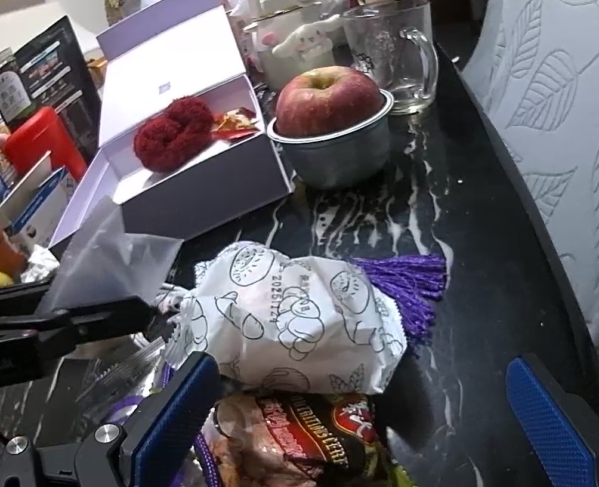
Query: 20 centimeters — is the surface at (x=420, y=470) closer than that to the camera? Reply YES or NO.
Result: YES
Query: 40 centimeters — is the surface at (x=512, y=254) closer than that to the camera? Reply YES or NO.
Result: YES
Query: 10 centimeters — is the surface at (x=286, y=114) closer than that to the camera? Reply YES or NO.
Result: NO
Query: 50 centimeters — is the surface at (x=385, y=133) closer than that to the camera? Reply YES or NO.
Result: YES
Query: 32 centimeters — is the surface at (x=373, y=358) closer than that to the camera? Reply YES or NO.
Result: YES
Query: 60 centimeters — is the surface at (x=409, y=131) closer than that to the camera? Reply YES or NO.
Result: YES
